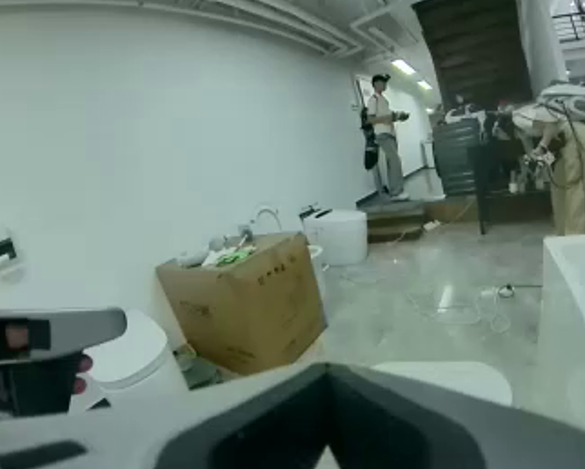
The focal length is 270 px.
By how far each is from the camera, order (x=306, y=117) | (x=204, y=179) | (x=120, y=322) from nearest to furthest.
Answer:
(x=120, y=322), (x=204, y=179), (x=306, y=117)

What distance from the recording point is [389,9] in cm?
245.6

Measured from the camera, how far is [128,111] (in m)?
1.63

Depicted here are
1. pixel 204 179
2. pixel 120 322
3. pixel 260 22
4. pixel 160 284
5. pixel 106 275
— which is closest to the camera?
pixel 120 322

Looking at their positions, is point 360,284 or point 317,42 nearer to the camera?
point 360,284

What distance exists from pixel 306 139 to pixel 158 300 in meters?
2.21

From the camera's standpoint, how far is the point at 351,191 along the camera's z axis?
12.006 feet

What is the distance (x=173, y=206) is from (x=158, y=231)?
0.20 metres

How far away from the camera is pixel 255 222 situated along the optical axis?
207.8 cm

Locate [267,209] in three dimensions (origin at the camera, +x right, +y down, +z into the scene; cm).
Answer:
(-19.7, -19.3, 218.4)

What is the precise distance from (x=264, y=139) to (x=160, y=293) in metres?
1.61

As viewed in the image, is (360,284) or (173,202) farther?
(360,284)

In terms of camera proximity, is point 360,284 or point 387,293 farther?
point 360,284

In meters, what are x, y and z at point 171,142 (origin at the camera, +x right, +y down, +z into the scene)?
(-0.864, -0.640, 1.858)

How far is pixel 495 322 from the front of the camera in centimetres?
115.9

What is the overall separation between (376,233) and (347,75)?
263.1cm

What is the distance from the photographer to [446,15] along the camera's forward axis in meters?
2.58

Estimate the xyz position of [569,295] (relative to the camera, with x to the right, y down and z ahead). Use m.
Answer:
(0.670, 0.155, 0.464)

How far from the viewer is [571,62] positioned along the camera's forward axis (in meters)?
2.32

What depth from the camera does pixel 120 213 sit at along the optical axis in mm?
1596

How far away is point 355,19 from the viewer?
9.684ft

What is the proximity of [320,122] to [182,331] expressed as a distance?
2.71 metres

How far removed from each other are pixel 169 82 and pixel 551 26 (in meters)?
3.68
